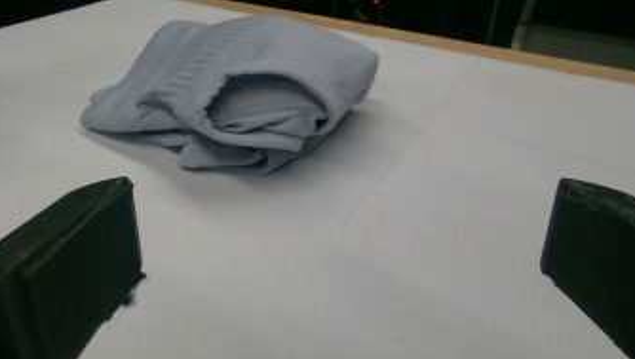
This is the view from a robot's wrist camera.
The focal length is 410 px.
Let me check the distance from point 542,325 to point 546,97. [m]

My estimate is 0.229 metres.

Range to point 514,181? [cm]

About 24.5 centimetres from the camera.

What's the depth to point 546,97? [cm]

Roughly 33.5 centimetres.

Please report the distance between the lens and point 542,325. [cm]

Approximately 16.7 centimetres.

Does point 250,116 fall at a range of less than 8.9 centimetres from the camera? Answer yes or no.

no

